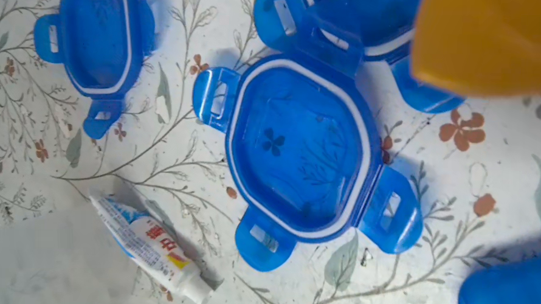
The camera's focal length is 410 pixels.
Based on the photo, the length of the small white toothpaste tube is estimated at 4.0 inches.
Seen from the camera, the small white toothpaste tube lies at a depth of 10.3 inches.
